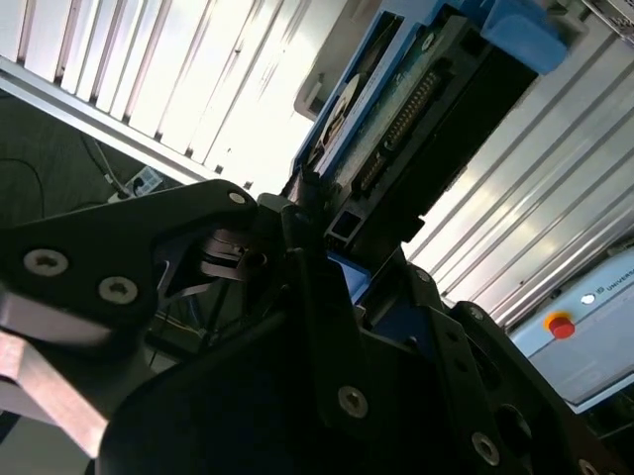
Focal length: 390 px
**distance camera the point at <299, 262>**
9.3 centimetres.

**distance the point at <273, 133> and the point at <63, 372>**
42.1 centimetres.

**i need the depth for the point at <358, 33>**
39.2 centimetres.

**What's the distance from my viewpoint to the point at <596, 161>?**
45.8 centimetres.

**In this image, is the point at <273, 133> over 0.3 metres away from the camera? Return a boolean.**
True

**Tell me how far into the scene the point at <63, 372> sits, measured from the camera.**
6.2 centimetres.

